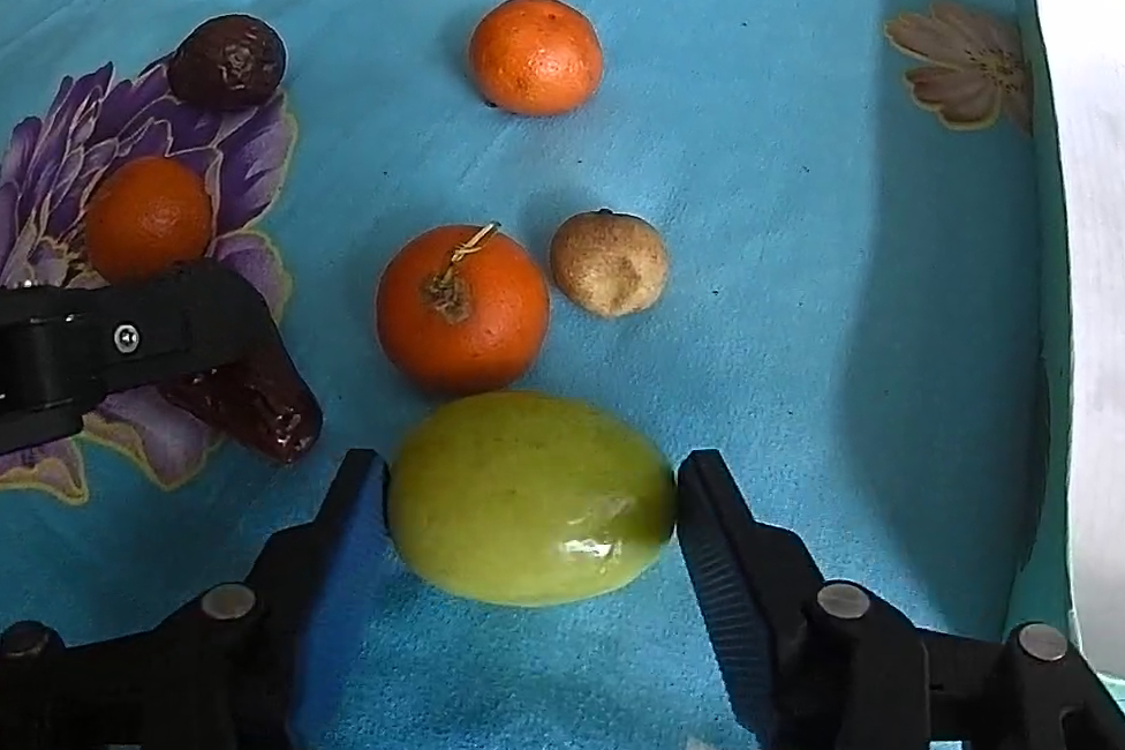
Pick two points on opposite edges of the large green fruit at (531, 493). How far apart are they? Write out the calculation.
Actual size ~ 3.6 cm
Opposite edges: (531, 391), (531, 605)
Size in pixels = 605 - 391 = 214 px
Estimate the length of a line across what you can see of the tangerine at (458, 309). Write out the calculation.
Actual size ~ 3.5 cm
Opposite edges: (375, 313), (548, 305)
Size in pixels = sqrt((548 - 375)**2 + (313 - 305)**2) = 173 px
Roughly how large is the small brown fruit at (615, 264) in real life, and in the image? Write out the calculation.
Actual size ~ 2.5 cm
Opposite edges: (550, 264), (667, 264)
Size in pixels = 667 - 550 = 117 px
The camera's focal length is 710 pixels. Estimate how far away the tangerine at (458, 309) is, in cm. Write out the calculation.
Depth = focal length * actual size / size in pixels = 710 * 3.5 / 173 = 14.4 cm
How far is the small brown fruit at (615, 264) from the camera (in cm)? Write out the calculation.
Depth = focal length * actual size / size in pixels = 710 * 2.5 / 117 = 15.2 cm
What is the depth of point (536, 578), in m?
0.11
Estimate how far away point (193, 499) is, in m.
0.14
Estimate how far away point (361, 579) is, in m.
0.10
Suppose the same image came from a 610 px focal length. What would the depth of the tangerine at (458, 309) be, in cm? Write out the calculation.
Depth = focal length * actual size / size in pixels = 610 * 3.5 / 173 = 12.3 cm
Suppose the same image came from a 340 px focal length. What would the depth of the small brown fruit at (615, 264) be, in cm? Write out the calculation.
Depth = focal length * actual size / size in pixels = 340 * 2.5 / 117 = 7.3 cm
